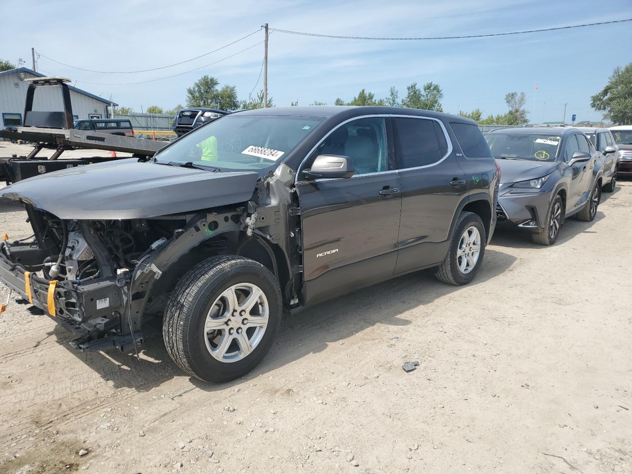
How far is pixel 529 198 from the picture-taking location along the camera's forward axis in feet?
24.0

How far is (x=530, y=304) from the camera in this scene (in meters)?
5.16

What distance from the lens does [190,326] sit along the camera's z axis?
3076 millimetres

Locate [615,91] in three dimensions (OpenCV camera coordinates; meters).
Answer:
(35.21, -17.16, 56.66)

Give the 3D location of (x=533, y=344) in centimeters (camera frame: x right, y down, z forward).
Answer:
(189, 94, 420)

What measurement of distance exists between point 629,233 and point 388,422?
8.00 m

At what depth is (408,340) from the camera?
13.8 feet

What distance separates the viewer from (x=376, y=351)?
3.97m

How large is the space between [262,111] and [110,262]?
2151mm

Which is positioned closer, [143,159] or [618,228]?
[143,159]

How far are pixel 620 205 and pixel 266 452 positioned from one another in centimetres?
1259

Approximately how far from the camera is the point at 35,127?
936 centimetres

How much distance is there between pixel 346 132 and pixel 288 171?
31.2 inches

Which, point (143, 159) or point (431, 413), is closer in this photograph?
point (431, 413)

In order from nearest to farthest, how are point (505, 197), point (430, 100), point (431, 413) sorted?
point (431, 413)
point (505, 197)
point (430, 100)

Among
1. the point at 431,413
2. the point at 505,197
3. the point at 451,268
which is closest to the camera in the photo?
the point at 431,413

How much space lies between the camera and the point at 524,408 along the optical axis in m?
3.22

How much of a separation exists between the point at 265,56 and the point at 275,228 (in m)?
30.1

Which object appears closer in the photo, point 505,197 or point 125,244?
point 125,244

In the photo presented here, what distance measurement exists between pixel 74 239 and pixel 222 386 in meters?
1.41

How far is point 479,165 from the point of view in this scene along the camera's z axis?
18.2ft

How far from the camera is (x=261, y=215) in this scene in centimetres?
343

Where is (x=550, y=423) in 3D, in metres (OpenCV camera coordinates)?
(1.49, 1.19, 3.07)
